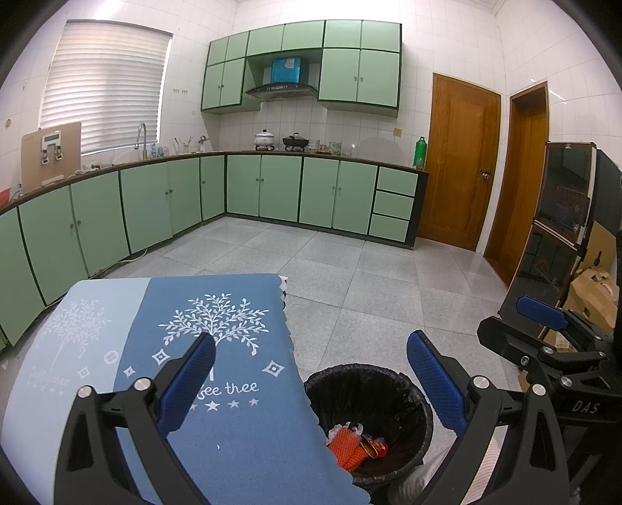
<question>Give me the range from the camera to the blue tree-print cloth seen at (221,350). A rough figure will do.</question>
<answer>From the lens, the blue tree-print cloth seen at (221,350) is about 0.35 metres away.</answer>
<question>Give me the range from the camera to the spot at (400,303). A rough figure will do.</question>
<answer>From the lens, the spot at (400,303) is about 1.36 metres away.</answer>
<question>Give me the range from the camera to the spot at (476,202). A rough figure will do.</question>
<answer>From the lens, the spot at (476,202) is about 2.19 metres away.</answer>
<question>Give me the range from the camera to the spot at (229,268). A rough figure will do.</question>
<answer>From the lens, the spot at (229,268) is about 1.58 metres away.</answer>
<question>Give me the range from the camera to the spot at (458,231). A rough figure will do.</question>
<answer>From the lens, the spot at (458,231) is about 2.40 metres away.</answer>
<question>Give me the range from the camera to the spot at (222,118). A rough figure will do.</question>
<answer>From the lens, the spot at (222,118) is about 2.64 metres away.</answer>
